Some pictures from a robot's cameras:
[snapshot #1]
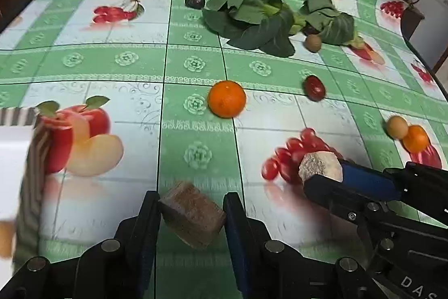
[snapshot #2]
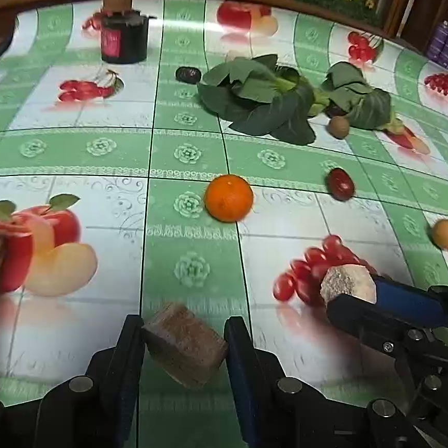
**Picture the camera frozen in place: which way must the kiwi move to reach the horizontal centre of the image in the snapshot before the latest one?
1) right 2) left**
2

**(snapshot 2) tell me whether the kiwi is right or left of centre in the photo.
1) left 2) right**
2

